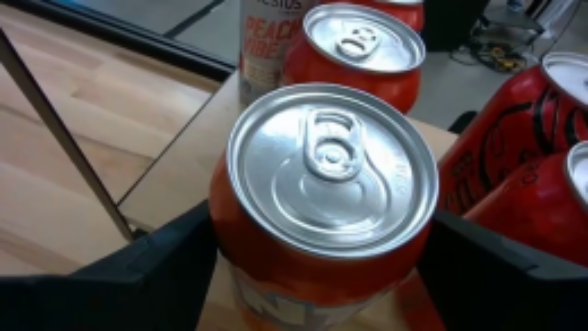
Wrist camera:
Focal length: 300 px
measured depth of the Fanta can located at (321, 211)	70 millimeters.
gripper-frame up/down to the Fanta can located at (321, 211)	20 millimeters up.
